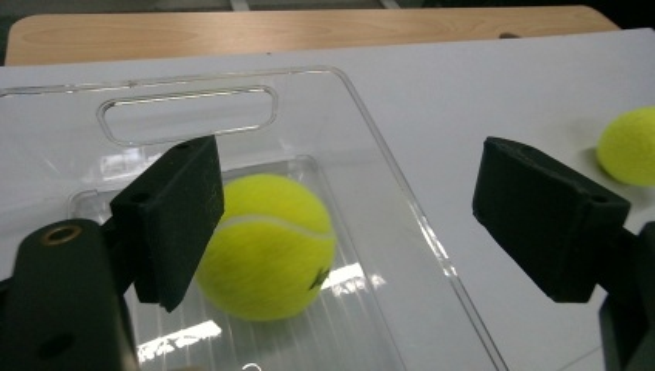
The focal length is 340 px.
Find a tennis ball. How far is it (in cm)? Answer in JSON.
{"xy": [271, 249], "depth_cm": 13.1}
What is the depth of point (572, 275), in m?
0.07
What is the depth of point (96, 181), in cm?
19.9
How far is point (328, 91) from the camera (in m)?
0.19
